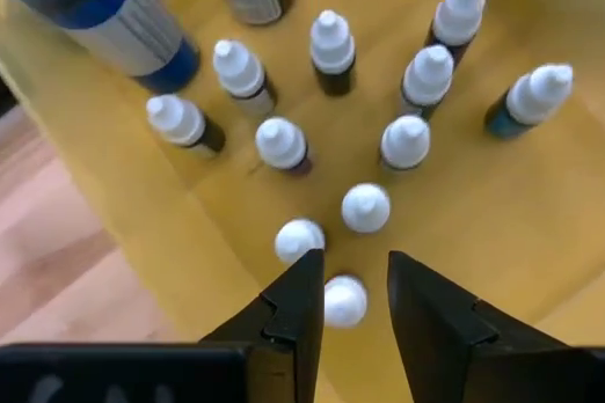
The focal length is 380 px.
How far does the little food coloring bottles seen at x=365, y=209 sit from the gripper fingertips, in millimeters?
30
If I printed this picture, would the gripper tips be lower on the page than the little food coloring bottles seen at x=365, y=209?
yes
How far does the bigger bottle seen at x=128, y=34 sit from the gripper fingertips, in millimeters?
119
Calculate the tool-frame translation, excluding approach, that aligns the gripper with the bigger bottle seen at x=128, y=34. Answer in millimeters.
left 83, then up 68
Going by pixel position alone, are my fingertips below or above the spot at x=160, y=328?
above
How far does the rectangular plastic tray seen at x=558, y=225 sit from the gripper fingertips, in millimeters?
105
